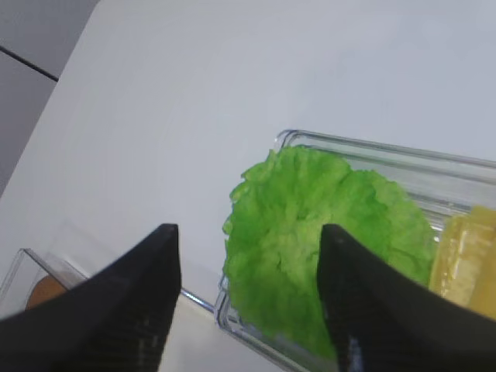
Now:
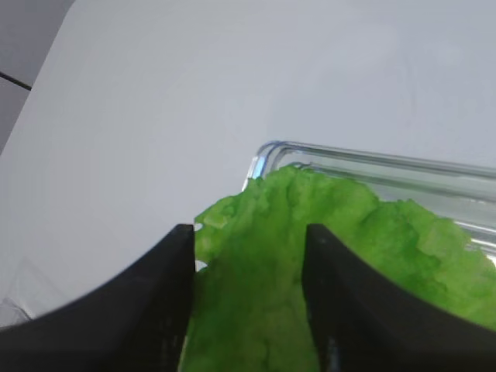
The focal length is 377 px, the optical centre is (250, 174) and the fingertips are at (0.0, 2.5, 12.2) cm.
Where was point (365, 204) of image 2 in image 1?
[341, 170]
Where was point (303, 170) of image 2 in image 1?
[305, 148]
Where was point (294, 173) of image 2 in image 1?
[298, 149]
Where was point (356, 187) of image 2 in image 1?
[336, 159]
